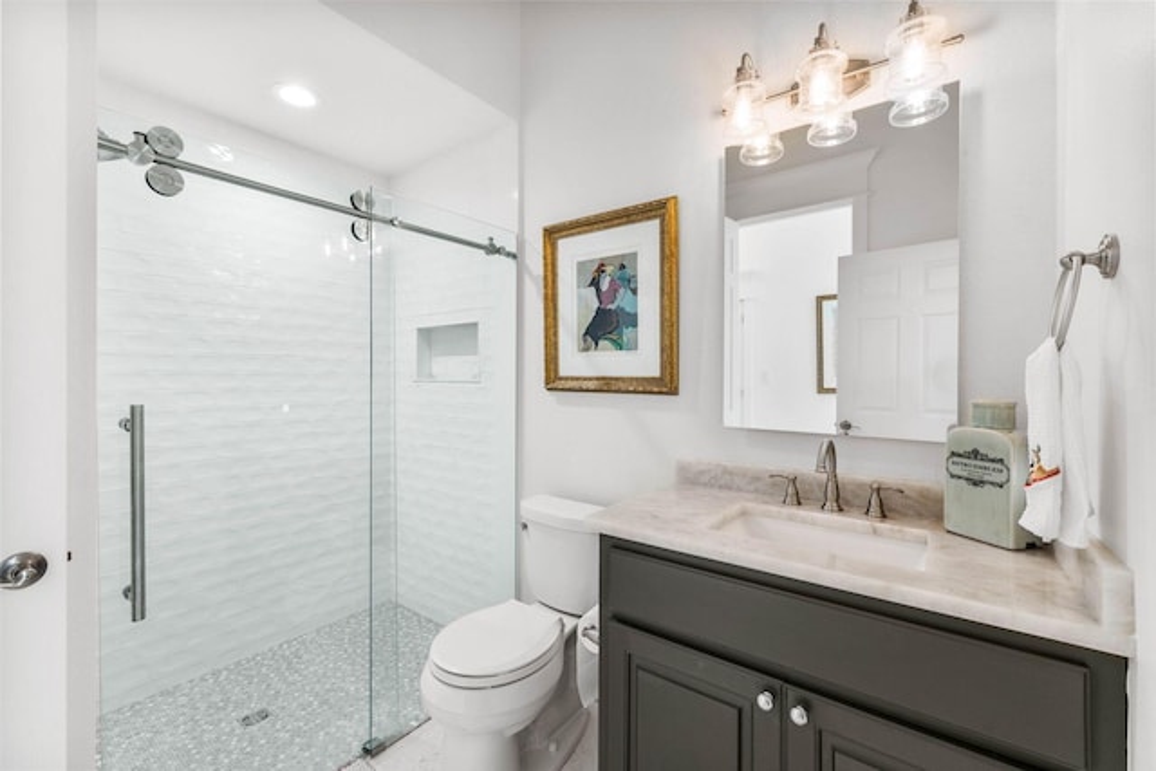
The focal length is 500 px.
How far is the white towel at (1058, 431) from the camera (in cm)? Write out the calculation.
Edges: (1053, 337), (1053, 541)
Actual size ≈ 34.1 cm
Size in pixels = 541 - 337 = 204 px
Depth = focal length * actual size / size in pixels = 500 * 34.1 / 204 = 83.6 cm
